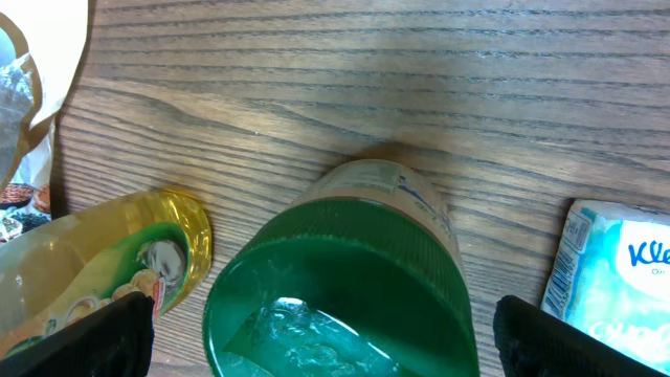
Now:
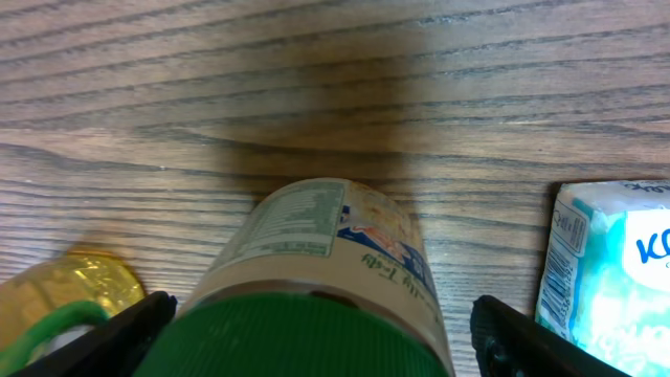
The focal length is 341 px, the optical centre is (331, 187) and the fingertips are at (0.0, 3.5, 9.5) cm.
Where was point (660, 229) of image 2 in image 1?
[649, 239]
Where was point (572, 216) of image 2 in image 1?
[579, 221]
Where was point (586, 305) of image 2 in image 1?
[582, 295]
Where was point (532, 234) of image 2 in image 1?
[545, 240]
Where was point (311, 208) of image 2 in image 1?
[377, 171]
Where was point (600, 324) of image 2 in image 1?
[592, 313]
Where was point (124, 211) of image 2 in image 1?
[216, 163]
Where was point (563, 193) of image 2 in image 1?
[575, 205]
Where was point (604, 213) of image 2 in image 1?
[604, 217]
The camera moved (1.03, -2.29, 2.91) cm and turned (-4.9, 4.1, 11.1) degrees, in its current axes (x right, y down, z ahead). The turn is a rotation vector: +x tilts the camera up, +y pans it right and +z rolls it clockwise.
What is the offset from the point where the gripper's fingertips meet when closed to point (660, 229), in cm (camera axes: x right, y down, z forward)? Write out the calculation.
In image 1: (649, 239)
Lens distortion: small
Without the rotation = (649, 239) rotated by (4.9, -4.1, -11.1) degrees = (607, 152)
Shift in y = 152 - 229 = -77 px
Pixels from centre = 152 - 187 = -35 px
Depth = (focal length * move down - pixels from centre * move ahead) / shift = (341 * (-2.29) - (-35) * 2.91) / (-77) = (-780.89 - (-101.85)) / (-77) = -679.04 / (-77) = 8.8 cm
Right of the camera = (x - centre x) * depth / focal length = (660 - 331) * 8.8 / 341 = 8.5 cm
Down from the camera = (y - centre y) * depth / focal length = (229 - 187) * 8.8 / 341 = 1.1 cm
From the fingertips = (right, down, depth) - fingertips = (8.5, 1.1, 8.8) - (0.0, 3.5, 9.5) = (8.5, -2.4, -0.7) cm
Is that point where the fingertips would close? no
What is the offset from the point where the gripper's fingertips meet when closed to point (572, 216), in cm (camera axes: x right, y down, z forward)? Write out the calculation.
In image 1: (579, 221)
Lens distortion: small
Without the rotation = (579, 221) rotated by (4.9, -4.1, -11.1) degrees = (543, 147)
Shift in y = 147 - 216 = -69 px
Pixels from centre = 147 - 187 = -40 px
Depth = (focal length * move down - pixels from centre * move ahead) / shift = (341 * (-2.29) - (-40) * 2.91) / (-69) = (-780.89 - (-116.4)) / (-69) = -664.49 / (-69) = 9.6 cm
Right of the camera = (x - centre x) * depth / focal length = (572 - 331) * 9.6 / 341 = 6.8 cm
Down from the camera = (y - centre y) * depth / focal length = (216 - 187) * 9.6 / 341 = 0.8 cm
From the fingertips = (right, down, depth) - fingertips = (6.8, 0.8, 9.6) - (0.0, 3.5, 9.5) = (6.8, -2.7, 0.1) cm
Is that point where the fingertips would close? no
